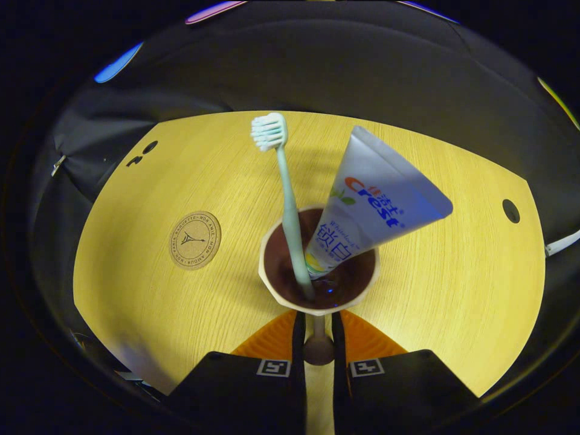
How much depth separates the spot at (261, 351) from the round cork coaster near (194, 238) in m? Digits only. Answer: 0.172
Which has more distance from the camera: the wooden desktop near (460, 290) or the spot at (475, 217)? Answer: spot at (475, 217)
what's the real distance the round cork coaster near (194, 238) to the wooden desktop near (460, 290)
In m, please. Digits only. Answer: 0.368
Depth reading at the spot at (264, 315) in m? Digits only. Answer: 0.192
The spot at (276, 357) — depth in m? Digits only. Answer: 0.074
